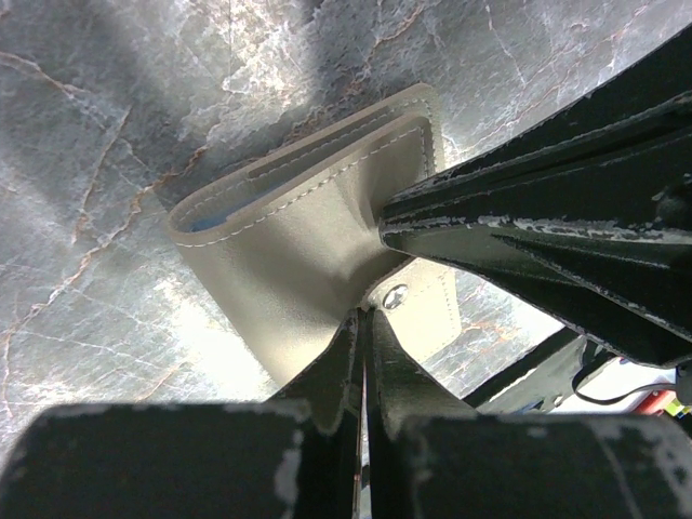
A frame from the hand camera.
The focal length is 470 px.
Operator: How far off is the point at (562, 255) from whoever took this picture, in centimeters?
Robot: 10.1 centimeters
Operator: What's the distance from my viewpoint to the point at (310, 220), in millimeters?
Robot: 123 millimeters
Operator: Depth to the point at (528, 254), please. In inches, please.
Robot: 4.1 inches
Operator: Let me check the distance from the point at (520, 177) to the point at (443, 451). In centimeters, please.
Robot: 7.7 centimeters
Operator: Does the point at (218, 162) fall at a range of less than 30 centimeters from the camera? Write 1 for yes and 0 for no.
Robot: 1
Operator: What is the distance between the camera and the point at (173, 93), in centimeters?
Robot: 10.3 centimeters
